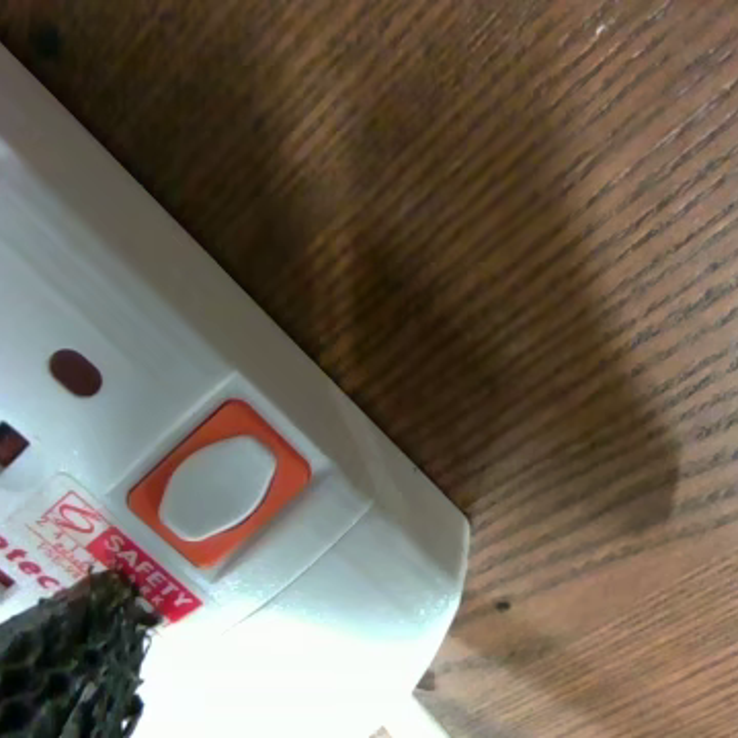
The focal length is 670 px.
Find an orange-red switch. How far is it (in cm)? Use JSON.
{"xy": [228, 478], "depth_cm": 9.0}
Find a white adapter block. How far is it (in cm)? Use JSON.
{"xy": [78, 419], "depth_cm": 8.7}
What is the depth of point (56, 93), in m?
0.094
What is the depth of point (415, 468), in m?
0.111
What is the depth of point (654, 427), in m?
0.109
